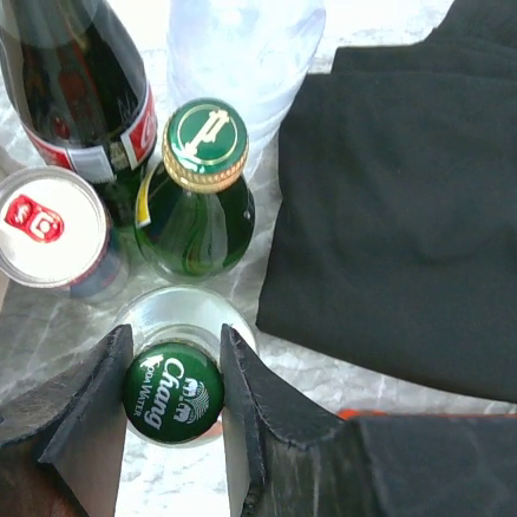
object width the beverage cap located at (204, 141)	26 mm
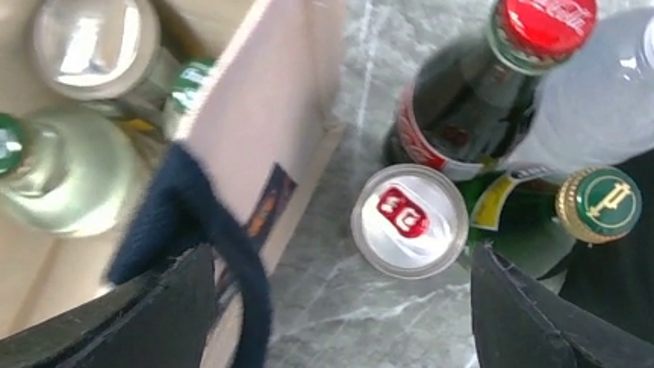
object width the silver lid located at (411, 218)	53 mm
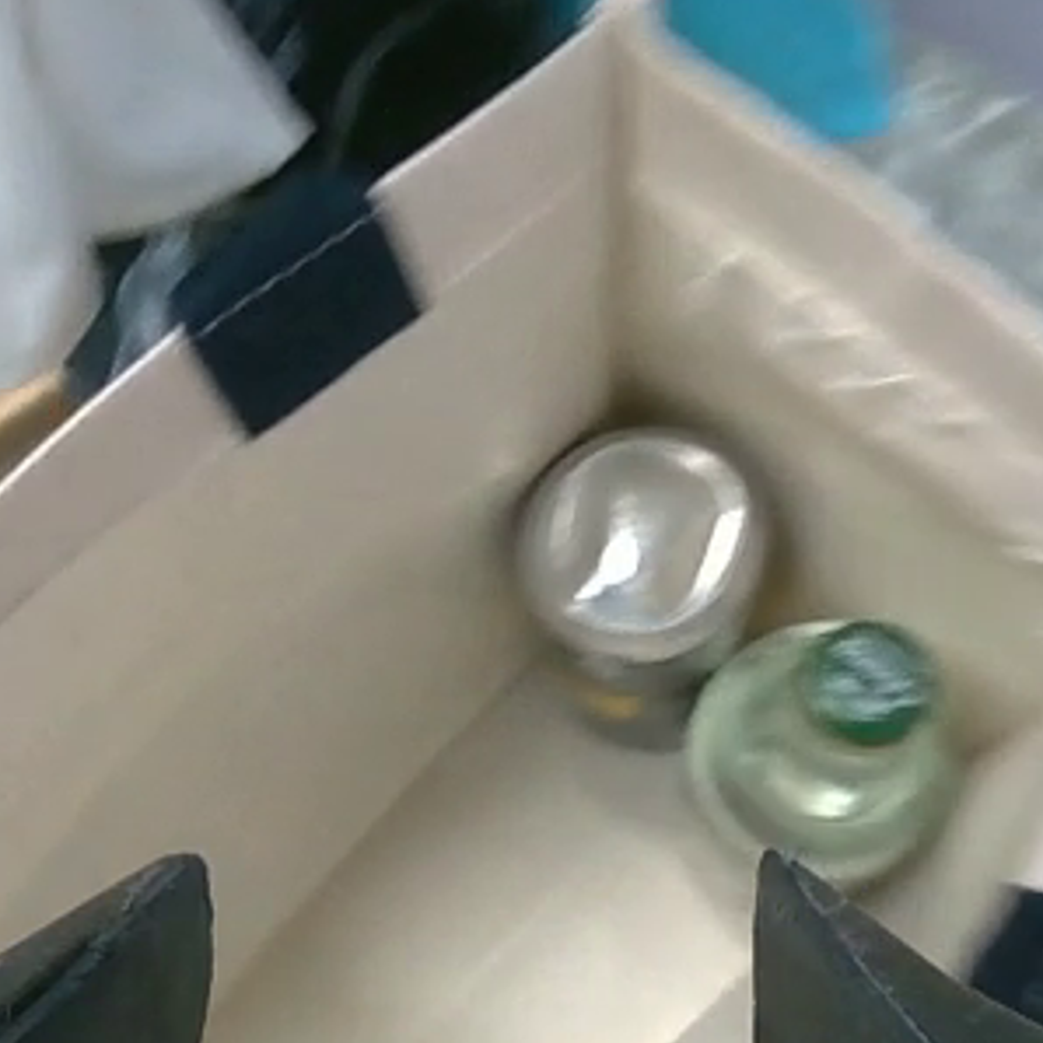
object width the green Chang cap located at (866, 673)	27 mm
